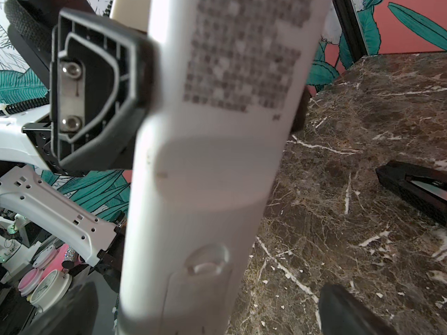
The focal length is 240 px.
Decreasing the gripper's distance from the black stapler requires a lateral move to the right.
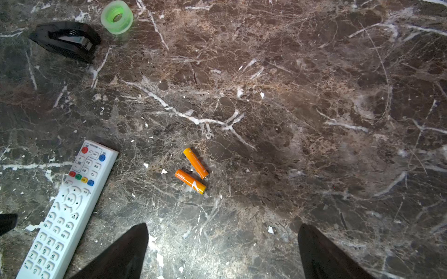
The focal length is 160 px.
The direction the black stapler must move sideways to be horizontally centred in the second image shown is right.
